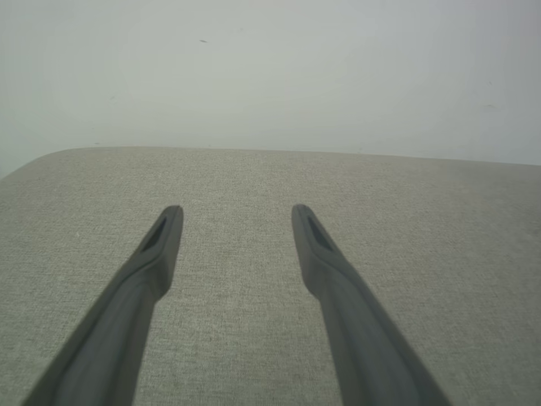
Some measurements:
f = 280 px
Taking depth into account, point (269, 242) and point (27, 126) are 70 cm apart.
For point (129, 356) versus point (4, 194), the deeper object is point (4, 194).
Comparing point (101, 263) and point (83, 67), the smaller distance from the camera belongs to point (101, 263).
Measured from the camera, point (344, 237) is 29 cm away.
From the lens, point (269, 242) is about 27 cm away.
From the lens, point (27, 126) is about 60 cm away.
